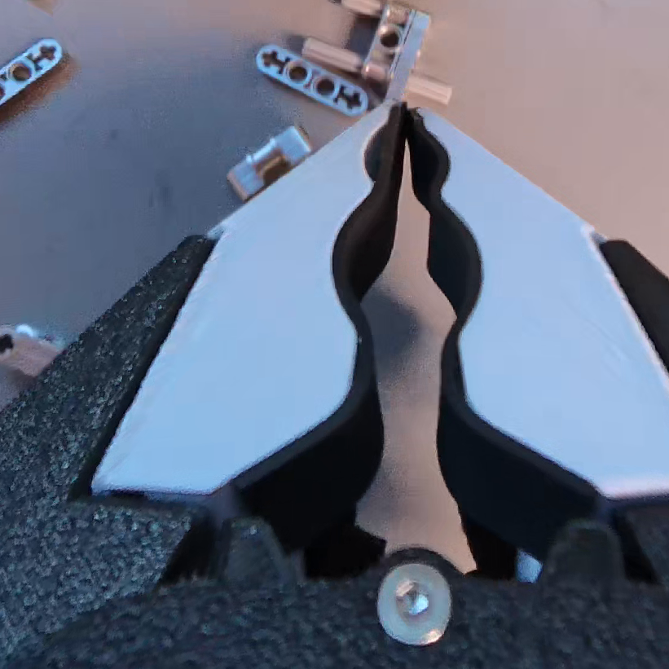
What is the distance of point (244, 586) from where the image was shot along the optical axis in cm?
6.0

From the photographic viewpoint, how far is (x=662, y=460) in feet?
0.223

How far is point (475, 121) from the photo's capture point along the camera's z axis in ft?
0.521

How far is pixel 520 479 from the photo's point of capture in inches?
2.81

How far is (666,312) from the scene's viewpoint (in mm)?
81

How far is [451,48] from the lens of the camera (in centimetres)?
15.8

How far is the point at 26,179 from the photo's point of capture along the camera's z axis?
0.171 metres
